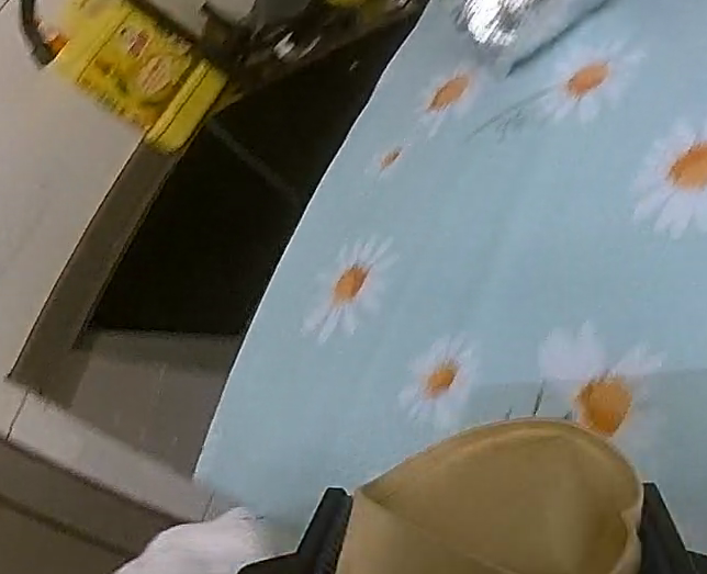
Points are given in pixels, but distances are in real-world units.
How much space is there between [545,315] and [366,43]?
418mm

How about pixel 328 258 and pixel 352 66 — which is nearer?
pixel 328 258

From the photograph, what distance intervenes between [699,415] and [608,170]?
0.393ft

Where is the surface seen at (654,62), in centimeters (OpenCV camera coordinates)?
(13.3, -10.6, 27.4)

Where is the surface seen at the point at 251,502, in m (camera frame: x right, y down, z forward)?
(-0.052, 0.102, 0.313)

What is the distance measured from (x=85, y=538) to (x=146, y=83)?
576mm

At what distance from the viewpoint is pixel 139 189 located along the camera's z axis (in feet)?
2.669

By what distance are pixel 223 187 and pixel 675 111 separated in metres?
0.653

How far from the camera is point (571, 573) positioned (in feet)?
0.301

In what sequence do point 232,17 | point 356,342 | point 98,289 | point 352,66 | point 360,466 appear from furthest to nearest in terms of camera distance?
point 232,17
point 98,289
point 352,66
point 356,342
point 360,466

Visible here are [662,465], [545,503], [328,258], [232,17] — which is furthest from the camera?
[232,17]

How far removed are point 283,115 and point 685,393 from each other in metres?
0.629

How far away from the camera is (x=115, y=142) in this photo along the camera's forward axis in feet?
2.743

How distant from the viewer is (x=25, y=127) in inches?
29.97

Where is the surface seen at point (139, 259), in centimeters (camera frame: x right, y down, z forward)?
(-25.3, -3.5, 76.8)

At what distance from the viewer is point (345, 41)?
0.602 meters

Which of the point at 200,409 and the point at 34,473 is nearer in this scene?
the point at 200,409

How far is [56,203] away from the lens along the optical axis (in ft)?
2.595

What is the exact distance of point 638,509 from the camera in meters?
0.100

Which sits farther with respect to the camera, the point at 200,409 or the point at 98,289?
the point at 98,289

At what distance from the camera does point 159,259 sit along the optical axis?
2.566 ft

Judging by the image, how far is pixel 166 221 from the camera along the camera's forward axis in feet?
2.583

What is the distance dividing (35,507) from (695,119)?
0.828 meters
